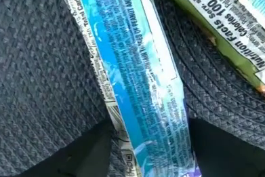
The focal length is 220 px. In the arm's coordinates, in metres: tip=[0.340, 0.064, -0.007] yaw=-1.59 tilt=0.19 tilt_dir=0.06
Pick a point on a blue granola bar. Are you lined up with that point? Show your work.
Blue granola bar: at (137, 101)
Spot straight below the gripper: (156, 129)
Gap right in the picture ≈ -0.009 m
Gap up in the picture ≈ 0.019 m
Picture right, in the arm's axes = (cos(yaw), sin(yaw)) = (cos(-1.59), sin(-1.59)) = (-0.019, -1.000)
Picture up, in the arm's axes = (-sin(yaw), cos(yaw)) = (1.000, -0.019)
Move = gap right × picture right + gap up × picture up = -0.009 × (-0.019, -1.000) + 0.019 × (1.000, -0.019) = (0.019, 0.009) m
New position = tip + move = (0.340, 0.064) + (0.019, 0.009) = (0.359, 0.073) m
Distance to move = √(0.019² + 0.009²) = 0.021 m
Lined up (within 0.02 m)? 0.021 ≥ 0.02, so no
